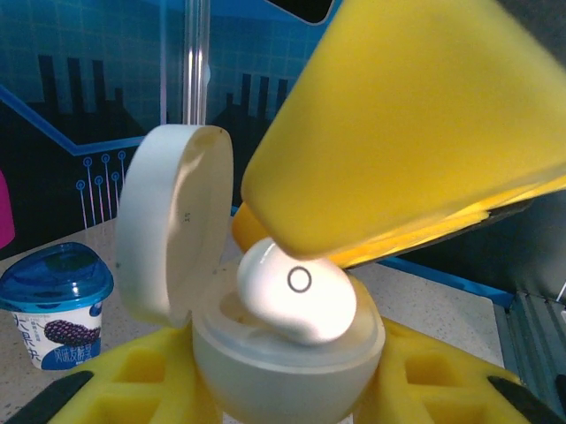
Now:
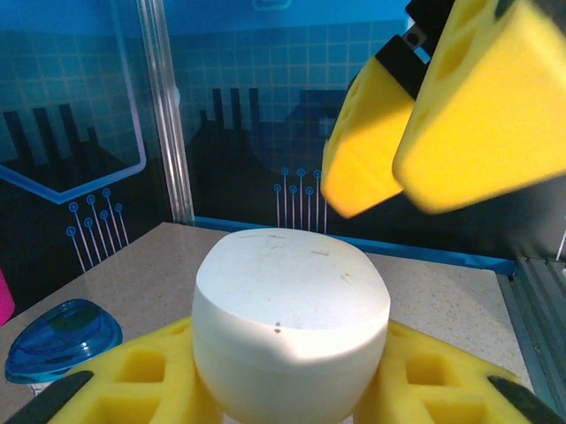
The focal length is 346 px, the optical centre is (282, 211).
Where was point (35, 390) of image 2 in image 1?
[19, 321]
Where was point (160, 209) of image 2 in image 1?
hidden
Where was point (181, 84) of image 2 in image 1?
[214, 64]
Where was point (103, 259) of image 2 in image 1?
[105, 219]
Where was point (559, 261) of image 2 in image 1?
[559, 302]
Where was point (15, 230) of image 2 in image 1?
[27, 171]
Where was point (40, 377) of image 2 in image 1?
[25, 307]
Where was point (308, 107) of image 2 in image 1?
hidden
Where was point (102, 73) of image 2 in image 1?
[139, 38]
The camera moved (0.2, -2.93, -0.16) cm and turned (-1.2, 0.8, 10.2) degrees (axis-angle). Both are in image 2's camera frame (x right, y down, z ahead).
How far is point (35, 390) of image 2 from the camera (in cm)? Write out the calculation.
Same point in image 1: (19, 321)
Lens distortion: small
Without the rotation = (19, 321) rotated by (1.2, -0.8, -10.2) degrees = (37, 359)
Parallax in y = 359 - 390 = -31 px
Pixels from centre = 359 - 211 = 148 px
Depth = (focal length * move down - pixels from centre * move ahead) / parallax = (346 * (-2.93) - 148 * (-0.16)) / (-31) = (-1013.78 - (-23.68)) / (-31) = -990.1 / (-31) = 31.9 cm
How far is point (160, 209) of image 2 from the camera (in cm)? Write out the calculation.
Same point in image 1: hidden, so can't triangulate
Depth by eye ≈ 81.4 cm
